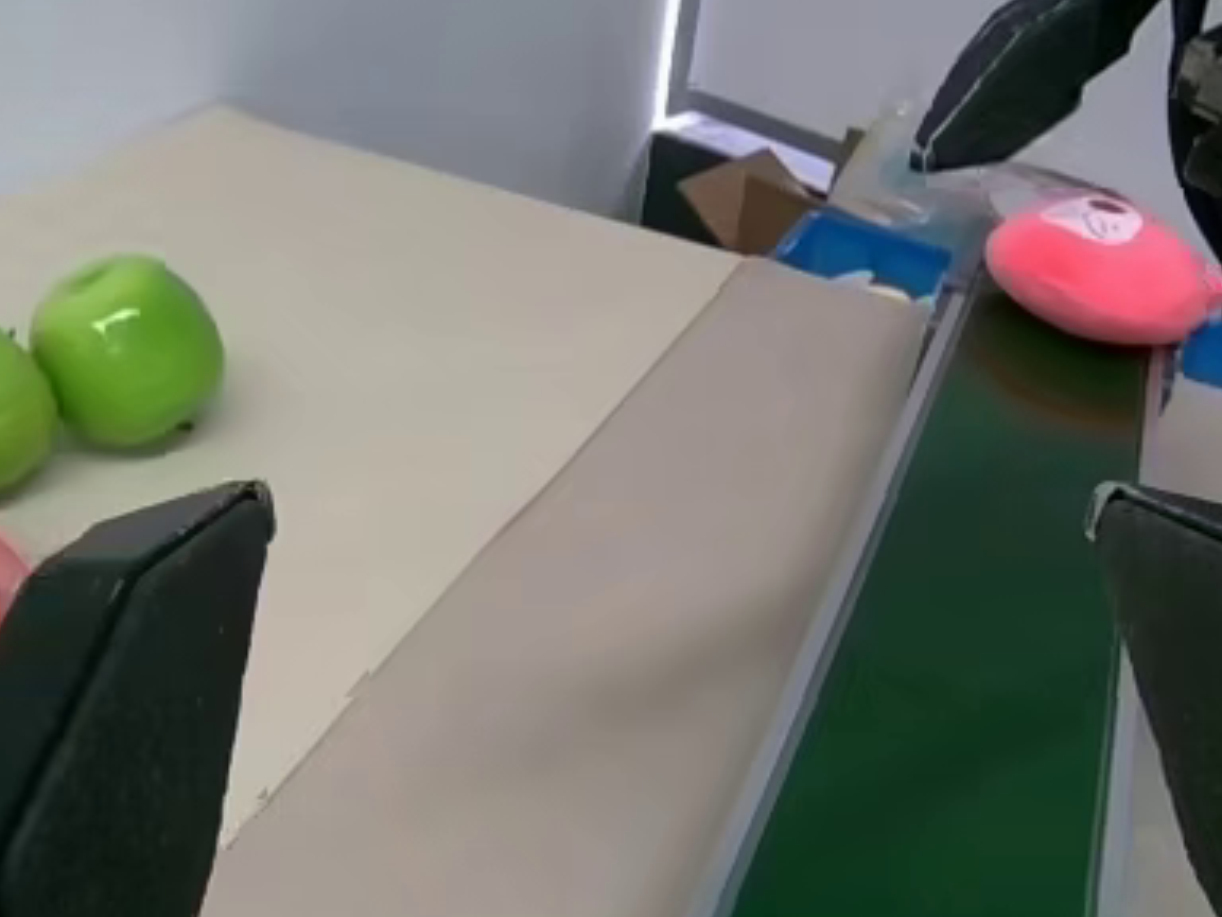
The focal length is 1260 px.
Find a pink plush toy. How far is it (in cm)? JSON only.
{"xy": [1099, 269], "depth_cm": 59.9}
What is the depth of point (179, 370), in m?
0.51
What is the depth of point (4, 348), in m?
0.47
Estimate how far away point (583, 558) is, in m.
0.50
